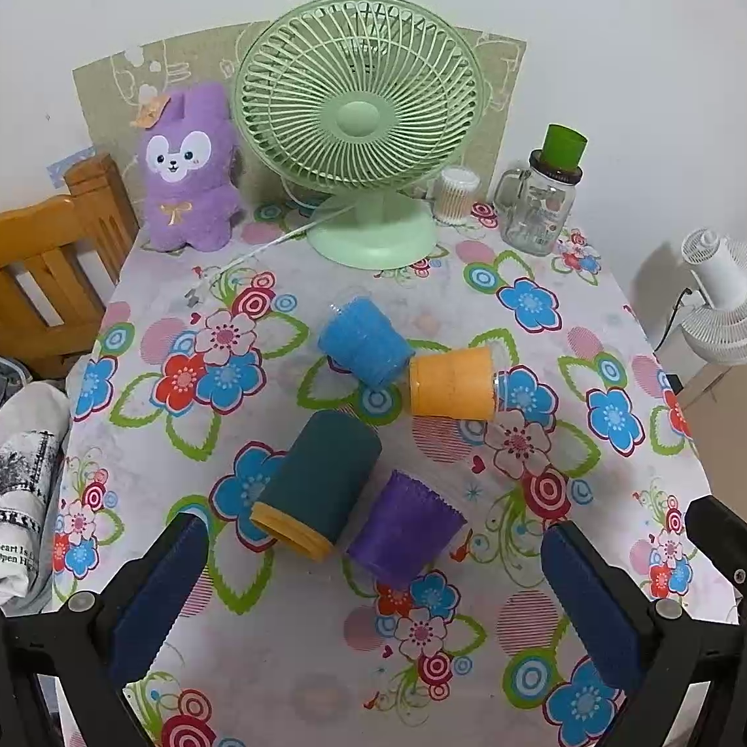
**Question:** Taking the top-left corner as the origin, which would have the minimum y pixel coordinate, the orange cup at (453, 384) or the green desk fan?
**Answer:** the green desk fan

**Question:** If you crop this photo from the top edge downward, is the orange cup at (453, 384) the last of the two to be cut away, compared with the green desk fan?
**Answer:** yes

